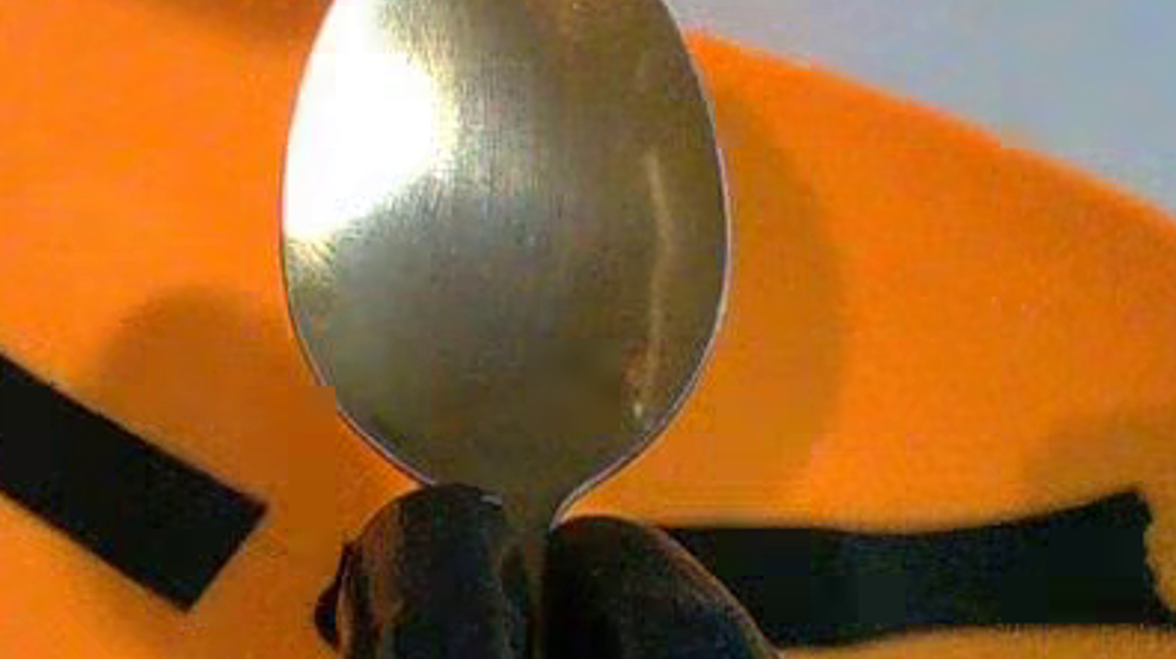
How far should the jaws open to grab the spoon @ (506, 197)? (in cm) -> 4.9 cm
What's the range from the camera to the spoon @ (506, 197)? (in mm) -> 115 mm
